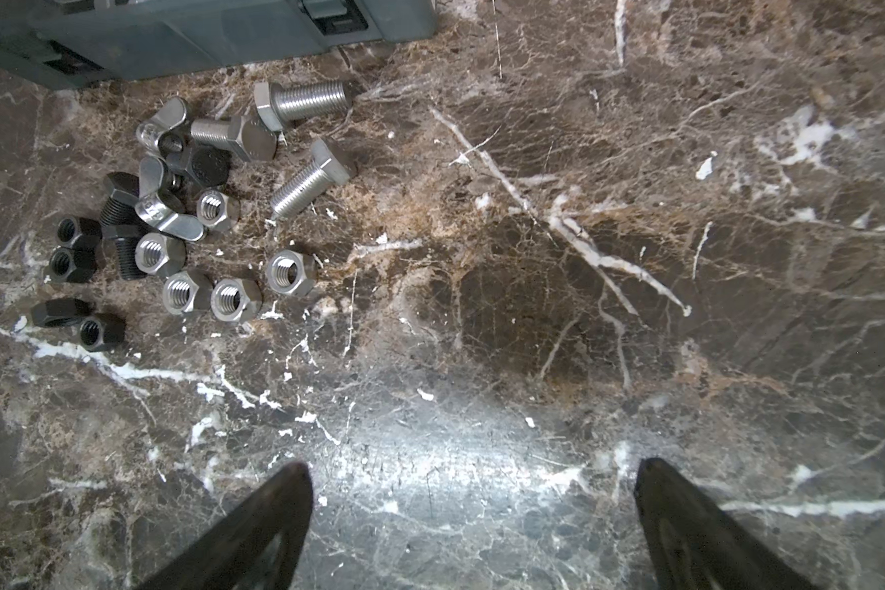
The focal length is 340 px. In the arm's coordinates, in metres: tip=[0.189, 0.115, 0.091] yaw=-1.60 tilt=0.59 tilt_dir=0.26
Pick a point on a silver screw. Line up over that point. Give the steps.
Silver screw: pixel (330, 170)
Where the gripper would land: (506, 407)
Gap right in the image ~ -0.092 m
Gap up in the image ~ 0.118 m
Image right, in the arm's axes = (cos(yaw), sin(yaw)) = (cos(-1.60), sin(-1.60)) = (-0.029, -1.000)
Image up, in the arm's axes = (-sin(yaw), cos(yaw)) = (1.000, -0.029)
Move = gap right * image right + gap up * image up = -0.092 * (-0.029, -1.000) + 0.118 * (1.000, -0.029) = (0.121, 0.089) m
Goal = tip + move = (0.189, 0.115) + (0.121, 0.089) = (0.310, 0.204) m
Length of the move = sqrt(0.121**2 + 0.089**2) = 0.150 m
Lined up before the move (within 0.02 m)? 0.150 >= 0.02, so no
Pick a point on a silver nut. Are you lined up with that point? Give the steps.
Silver nut: pixel (290, 268)
Where the gripper would land: (506, 407)
Gap right in the image ~ -0.130 m
Gap up in the image ~ 0.071 m
Image right, in the arm's axes = (cos(yaw), sin(yaw)) = (cos(-1.60), sin(-1.60)) = (-0.029, -1.000)
Image up, in the arm's axes = (-sin(yaw), cos(yaw)) = (1.000, -0.029)
Move = gap right * image right + gap up * image up = -0.130 * (-0.029, -1.000) + 0.071 * (1.000, -0.029) = (0.075, 0.128) m
Goal = tip + move = (0.189, 0.115) + (0.075, 0.128) = (0.264, 0.243) m
Length of the move = sqrt(0.075**2 + 0.128**2) = 0.148 m
Lined up (within 0.02 m)? 0.148 >= 0.02, so no
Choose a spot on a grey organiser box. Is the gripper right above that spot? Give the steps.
Grey organiser box: pixel (72, 35)
Where the gripper would land: (506, 407)
Gap right in the image ~ -0.241 m
Gap up in the image ~ 0.191 m
Image right, in the arm's axes = (cos(yaw), sin(yaw)) = (cos(-1.60), sin(-1.60)) = (-0.029, -1.000)
Image up, in the arm's axes = (-sin(yaw), cos(yaw)) = (1.000, -0.029)
Move = gap right * image right + gap up * image up = -0.241 * (-0.029, -1.000) + 0.191 * (1.000, -0.029) = (0.198, 0.235) m
Goal = tip + move = (0.189, 0.115) + (0.198, 0.235) = (0.387, 0.350) m
Length of the move = sqrt(0.198**2 + 0.235**2) = 0.307 m
Lined up (within 0.02 m)? 0.307 >= 0.02, so no
